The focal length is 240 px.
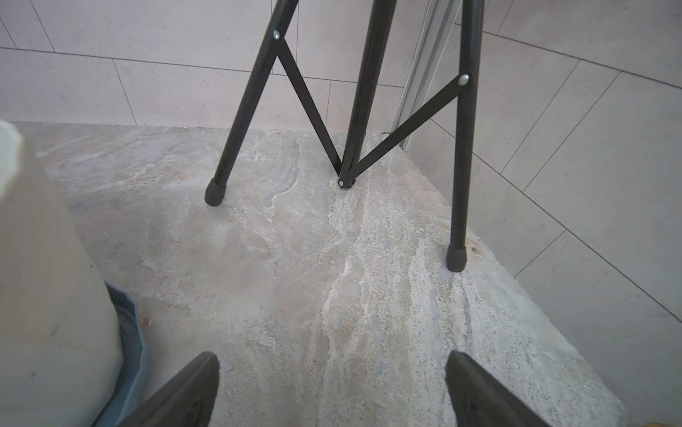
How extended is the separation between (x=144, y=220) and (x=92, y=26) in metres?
0.263

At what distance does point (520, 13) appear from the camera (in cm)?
28.3

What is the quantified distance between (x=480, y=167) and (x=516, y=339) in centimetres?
22.9

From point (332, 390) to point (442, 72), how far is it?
1.505 feet

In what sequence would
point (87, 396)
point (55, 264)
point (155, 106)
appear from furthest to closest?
point (155, 106) → point (87, 396) → point (55, 264)

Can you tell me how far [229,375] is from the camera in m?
0.158

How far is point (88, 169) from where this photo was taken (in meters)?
0.282

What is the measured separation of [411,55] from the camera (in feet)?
1.384

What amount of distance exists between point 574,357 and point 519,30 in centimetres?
33.2

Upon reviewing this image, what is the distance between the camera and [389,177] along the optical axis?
0.356 meters

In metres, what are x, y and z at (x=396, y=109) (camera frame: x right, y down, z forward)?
(0.131, -0.216, 0.475)

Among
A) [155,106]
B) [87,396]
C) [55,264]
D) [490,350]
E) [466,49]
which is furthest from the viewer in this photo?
[155,106]

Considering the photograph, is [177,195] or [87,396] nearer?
[87,396]

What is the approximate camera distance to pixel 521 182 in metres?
0.296

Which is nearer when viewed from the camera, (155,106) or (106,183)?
(106,183)

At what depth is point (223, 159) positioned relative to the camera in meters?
0.242

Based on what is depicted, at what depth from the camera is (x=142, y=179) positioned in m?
0.282

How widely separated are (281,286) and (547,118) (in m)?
0.332

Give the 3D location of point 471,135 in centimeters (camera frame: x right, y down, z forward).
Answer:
(11.1, -6.7, 18.9)

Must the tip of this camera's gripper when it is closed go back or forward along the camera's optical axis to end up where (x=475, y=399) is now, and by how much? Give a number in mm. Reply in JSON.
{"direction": "back", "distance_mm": 20}

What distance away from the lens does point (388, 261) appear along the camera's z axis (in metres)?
0.245

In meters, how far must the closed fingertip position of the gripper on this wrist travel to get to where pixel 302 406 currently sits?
0.082

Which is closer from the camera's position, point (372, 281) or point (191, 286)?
point (191, 286)

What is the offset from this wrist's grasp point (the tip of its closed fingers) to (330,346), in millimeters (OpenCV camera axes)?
(-1, 33, 85)

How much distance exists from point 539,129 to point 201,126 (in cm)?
47.9

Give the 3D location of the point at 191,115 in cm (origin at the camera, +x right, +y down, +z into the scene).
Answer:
(-22.8, -16.8, 38.9)

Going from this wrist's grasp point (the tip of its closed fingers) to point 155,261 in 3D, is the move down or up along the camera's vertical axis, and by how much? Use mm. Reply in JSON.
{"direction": "up", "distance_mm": 22}
